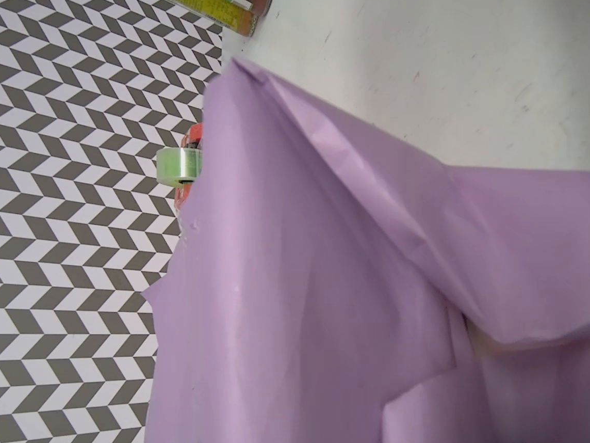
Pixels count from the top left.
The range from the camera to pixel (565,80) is 0.088 m.
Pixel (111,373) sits 0.428 m from the camera.
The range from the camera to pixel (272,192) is 0.071 m.
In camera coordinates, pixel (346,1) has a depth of 0.217 m.
